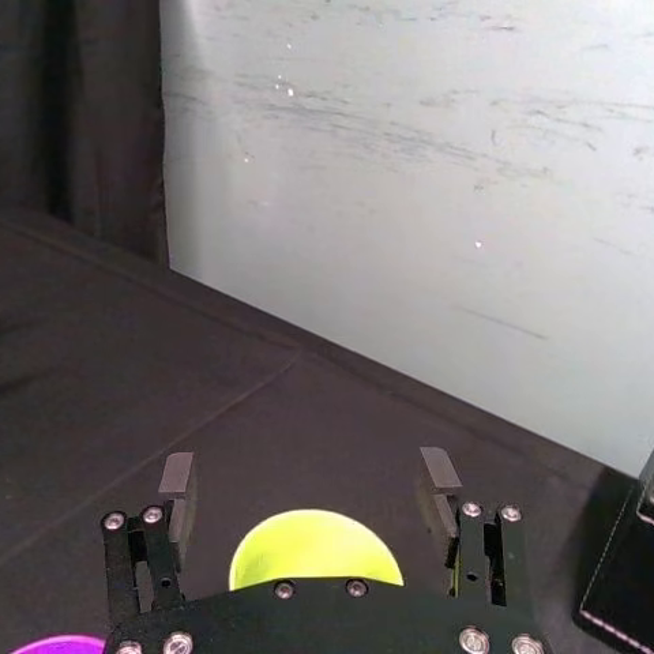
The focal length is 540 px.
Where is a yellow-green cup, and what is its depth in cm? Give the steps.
Location: (315, 547)
Opposite edges: (236, 551), (387, 546)
Apparent size = √((387 − 236)² + (551 − 546)²) = 151 px
Physical size ≈ 6.6 cm
Distance = focal length × physical size / apparent size = 540 × 6.6 / 151 = 23.6 cm
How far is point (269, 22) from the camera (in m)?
0.746
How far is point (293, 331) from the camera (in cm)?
53.2
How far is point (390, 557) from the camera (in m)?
0.228
